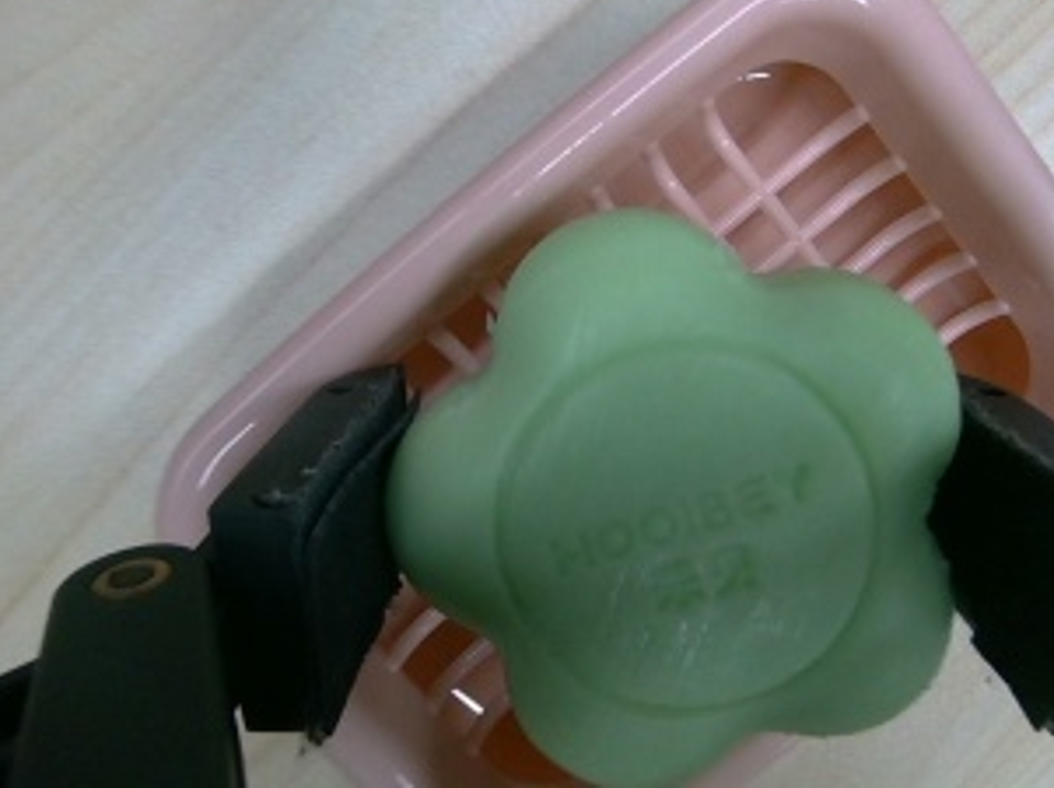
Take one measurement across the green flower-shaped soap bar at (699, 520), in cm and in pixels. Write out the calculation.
True size ~ 5.9 cm
Opposite edges: (414, 429), (948, 600)
Apparent size = sqrt((948 - 414)**2 + (600 - 429)**2) = 561 px
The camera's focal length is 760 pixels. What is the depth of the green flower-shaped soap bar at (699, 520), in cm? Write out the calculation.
Distance = focal length * true size / apparent size = 760 * 5.9 / 561 = 8.0 cm
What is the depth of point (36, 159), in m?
0.118
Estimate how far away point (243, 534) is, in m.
0.065
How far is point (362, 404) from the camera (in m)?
0.081
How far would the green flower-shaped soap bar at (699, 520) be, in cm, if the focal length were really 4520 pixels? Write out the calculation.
Distance = focal length * true size / apparent size = 4520 * 5.9 / 561 = 47.5 cm
